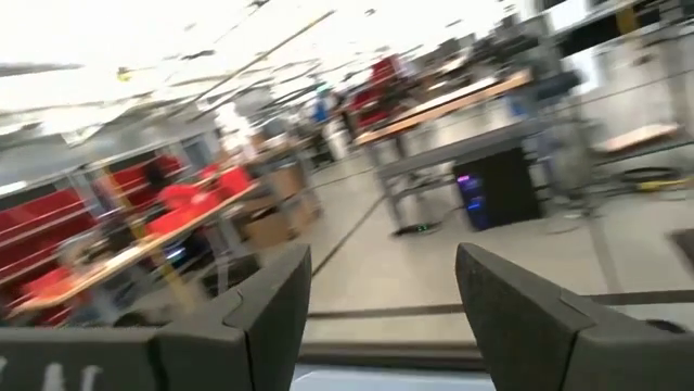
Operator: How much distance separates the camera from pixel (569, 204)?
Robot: 83.0 inches.
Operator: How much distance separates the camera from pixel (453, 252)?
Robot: 86.2 inches.
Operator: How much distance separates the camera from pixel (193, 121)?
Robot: 183.9 inches.
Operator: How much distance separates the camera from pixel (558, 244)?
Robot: 71.3 inches.
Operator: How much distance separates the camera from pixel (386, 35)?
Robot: 149.2 inches.
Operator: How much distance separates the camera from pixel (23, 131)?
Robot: 147.6 inches.
